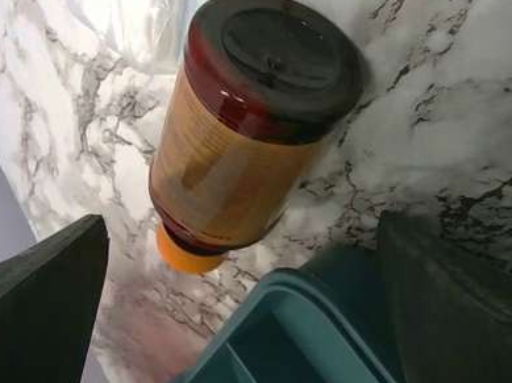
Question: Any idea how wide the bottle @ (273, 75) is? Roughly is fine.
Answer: 4 cm

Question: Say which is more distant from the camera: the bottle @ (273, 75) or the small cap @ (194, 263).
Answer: The small cap

